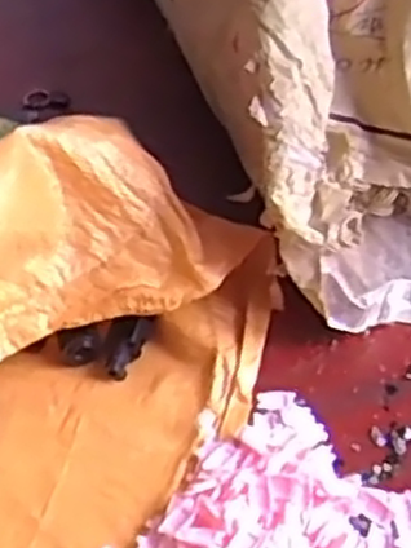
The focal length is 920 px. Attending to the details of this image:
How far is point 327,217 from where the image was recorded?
55.8 cm

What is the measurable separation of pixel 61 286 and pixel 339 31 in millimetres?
290

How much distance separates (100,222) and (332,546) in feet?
0.817

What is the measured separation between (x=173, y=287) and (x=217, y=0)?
0.216m

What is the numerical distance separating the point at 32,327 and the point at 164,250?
0.322ft

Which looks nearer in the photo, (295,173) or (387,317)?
(295,173)

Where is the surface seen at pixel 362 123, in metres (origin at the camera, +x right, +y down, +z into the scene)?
(0.121, -0.116, 0.694)

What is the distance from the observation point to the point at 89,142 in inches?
23.65

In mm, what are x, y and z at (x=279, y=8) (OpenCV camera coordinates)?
(47, -170, 573)

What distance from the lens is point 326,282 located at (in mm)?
594

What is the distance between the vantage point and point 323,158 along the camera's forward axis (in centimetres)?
58.6

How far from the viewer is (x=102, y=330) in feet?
2.063

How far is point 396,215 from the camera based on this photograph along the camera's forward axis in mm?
707

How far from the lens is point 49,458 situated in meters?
0.588

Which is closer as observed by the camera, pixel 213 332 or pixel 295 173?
pixel 295 173

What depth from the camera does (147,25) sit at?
106.2cm

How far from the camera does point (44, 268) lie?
0.606 metres

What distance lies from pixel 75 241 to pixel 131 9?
0.534m

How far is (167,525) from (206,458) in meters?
0.054

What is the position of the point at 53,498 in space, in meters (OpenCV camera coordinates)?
(-0.090, 0.134, 0.569)
